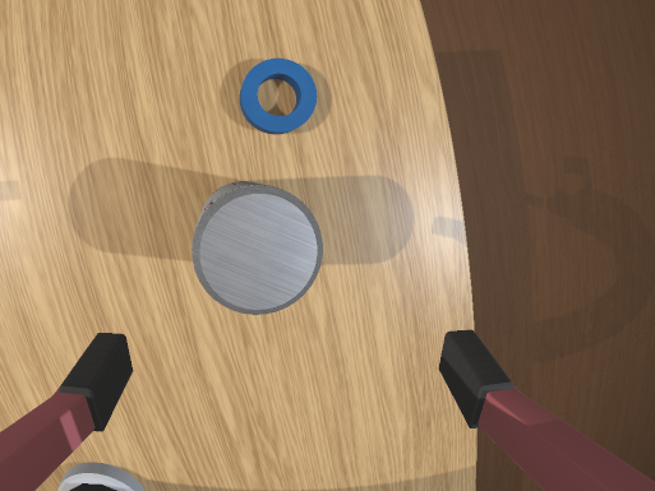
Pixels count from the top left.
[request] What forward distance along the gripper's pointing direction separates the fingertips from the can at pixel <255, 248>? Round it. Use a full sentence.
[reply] The remaining forward travel before the fingers are even with the can at pixel <255, 248> is 11 centimeters.
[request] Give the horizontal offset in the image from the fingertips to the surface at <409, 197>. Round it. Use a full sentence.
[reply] The lateral shift required before the jaws line up with the surface at <409, 197> is 10 centimeters right.
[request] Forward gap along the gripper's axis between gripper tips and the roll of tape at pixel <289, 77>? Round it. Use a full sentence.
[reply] In the pointing direction, the distance still to close between the jaws and the roll of tape at pixel <289, 77> is 23 centimeters.
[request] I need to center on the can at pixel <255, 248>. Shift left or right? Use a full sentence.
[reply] Relative to my fingers, the can at pixel <255, 248> is on my left.
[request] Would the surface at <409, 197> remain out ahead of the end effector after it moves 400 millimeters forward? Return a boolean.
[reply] False
